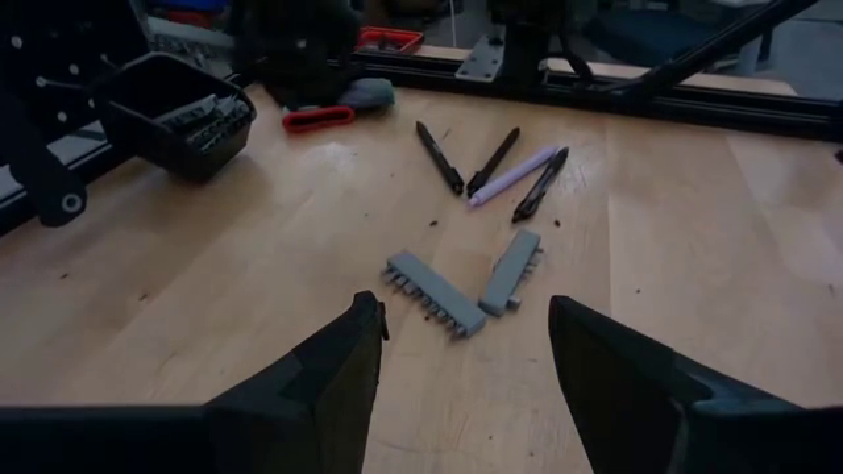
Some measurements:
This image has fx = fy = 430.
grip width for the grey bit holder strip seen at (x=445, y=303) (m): 0.022
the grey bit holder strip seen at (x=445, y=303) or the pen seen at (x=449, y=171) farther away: pen
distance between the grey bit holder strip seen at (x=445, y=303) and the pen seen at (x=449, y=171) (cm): 16.0
